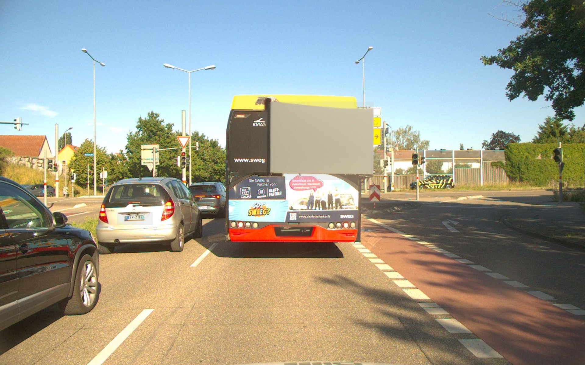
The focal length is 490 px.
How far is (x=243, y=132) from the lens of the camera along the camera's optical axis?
9050mm

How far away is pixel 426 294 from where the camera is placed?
22.0ft

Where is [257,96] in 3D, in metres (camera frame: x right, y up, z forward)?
(-0.74, 1.47, 9.13)

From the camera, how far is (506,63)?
1452 cm

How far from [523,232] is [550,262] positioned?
5.66 meters

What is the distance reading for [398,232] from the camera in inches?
577

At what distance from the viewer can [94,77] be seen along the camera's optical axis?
1741 inches

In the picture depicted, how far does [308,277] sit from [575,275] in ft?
14.8

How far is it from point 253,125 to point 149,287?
130 inches

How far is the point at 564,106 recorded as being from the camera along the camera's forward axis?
15347mm

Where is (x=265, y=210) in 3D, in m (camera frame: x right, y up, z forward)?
(-0.58, -0.55, 9.02)

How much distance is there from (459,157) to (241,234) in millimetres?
61152

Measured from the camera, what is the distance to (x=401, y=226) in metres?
16.6

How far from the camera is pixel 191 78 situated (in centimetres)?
3284

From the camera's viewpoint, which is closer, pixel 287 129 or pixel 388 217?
pixel 287 129

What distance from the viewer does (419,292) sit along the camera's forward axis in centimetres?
683

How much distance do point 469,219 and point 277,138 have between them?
12602 millimetres

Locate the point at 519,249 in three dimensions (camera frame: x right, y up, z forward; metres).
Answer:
(5.10, -1.52, 11.29)

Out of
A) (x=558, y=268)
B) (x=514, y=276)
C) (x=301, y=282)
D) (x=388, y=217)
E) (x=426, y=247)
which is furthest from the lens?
(x=388, y=217)

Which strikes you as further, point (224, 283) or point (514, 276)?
point (514, 276)

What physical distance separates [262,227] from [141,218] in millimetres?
3007

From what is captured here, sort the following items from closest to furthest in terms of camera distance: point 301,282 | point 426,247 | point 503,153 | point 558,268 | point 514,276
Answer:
point 301,282, point 514,276, point 558,268, point 426,247, point 503,153
